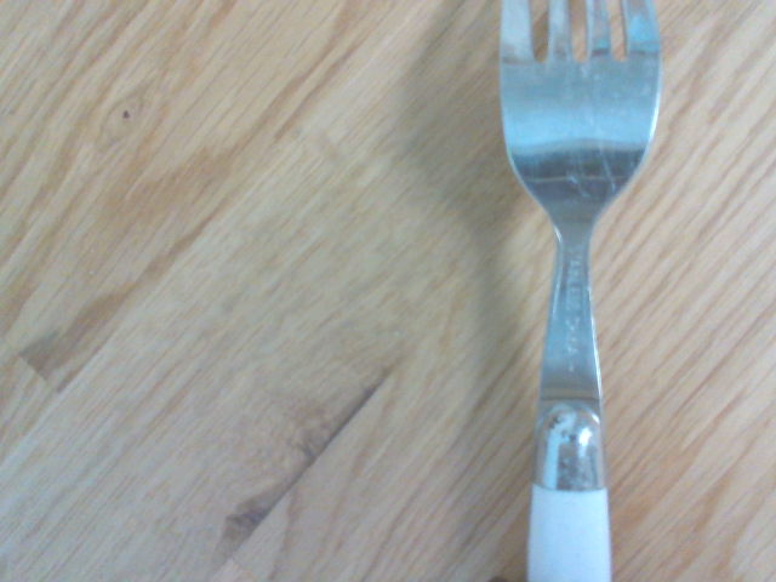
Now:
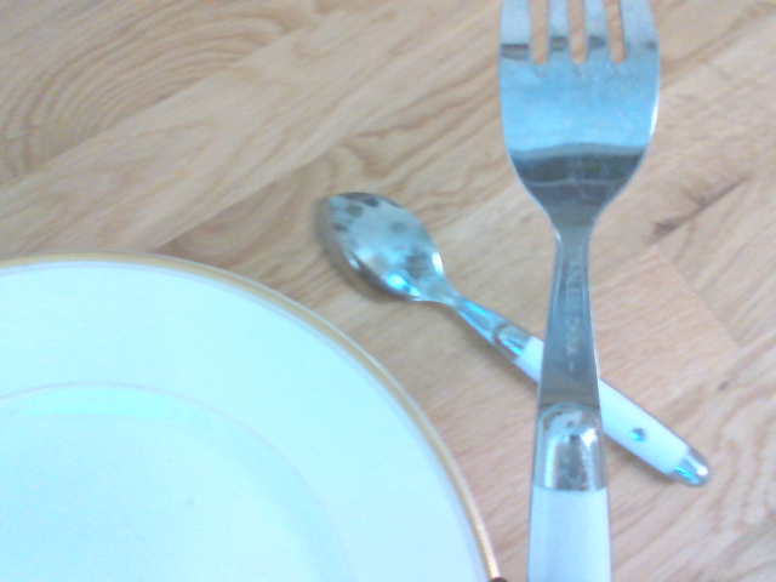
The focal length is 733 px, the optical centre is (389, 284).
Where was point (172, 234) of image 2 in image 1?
out of view
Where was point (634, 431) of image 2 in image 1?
out of view
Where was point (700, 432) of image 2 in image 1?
out of view
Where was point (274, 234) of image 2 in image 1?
out of view
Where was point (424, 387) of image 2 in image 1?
out of view
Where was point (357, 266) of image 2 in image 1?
out of view
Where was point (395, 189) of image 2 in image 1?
out of view
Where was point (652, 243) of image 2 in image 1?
[227, 559]
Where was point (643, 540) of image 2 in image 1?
out of view
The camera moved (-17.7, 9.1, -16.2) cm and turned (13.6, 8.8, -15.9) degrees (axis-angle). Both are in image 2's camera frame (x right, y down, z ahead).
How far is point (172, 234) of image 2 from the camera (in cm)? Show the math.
Match in image 1: out of view, so can't triangulate
Estimated depth: about 27.0 cm
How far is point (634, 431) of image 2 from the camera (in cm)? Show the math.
Match in image 1: out of view, so can't triangulate
Estimated depth: about 25.7 cm
